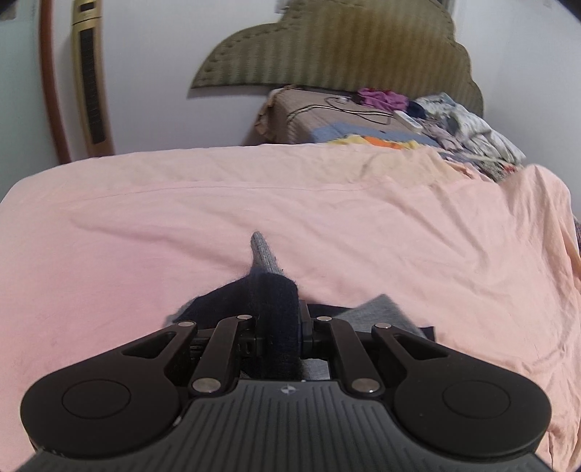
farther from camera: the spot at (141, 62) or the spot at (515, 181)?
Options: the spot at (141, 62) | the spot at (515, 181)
the spot at (141, 62)
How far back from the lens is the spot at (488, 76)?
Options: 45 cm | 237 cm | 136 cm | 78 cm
136 cm
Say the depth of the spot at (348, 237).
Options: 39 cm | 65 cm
39 cm
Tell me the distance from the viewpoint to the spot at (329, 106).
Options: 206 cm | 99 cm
99 cm
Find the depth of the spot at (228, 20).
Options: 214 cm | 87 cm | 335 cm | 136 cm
87 cm
